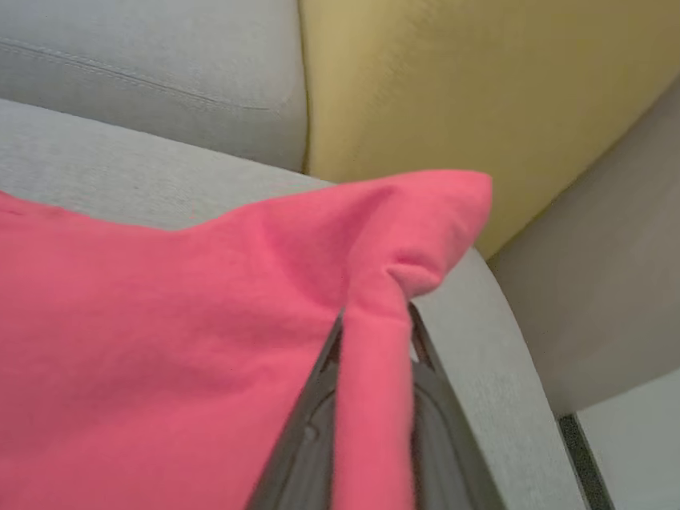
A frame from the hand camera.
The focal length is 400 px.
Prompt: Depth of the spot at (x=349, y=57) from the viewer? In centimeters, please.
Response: 39.4 cm

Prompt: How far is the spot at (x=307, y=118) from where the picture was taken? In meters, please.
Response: 0.486 m

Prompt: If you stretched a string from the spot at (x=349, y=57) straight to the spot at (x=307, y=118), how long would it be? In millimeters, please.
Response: 107 mm

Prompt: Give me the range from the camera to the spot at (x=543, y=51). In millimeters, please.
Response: 341 mm

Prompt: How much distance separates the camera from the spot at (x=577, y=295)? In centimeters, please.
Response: 46.1 cm

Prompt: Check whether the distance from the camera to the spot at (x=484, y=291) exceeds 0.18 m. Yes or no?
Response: Yes

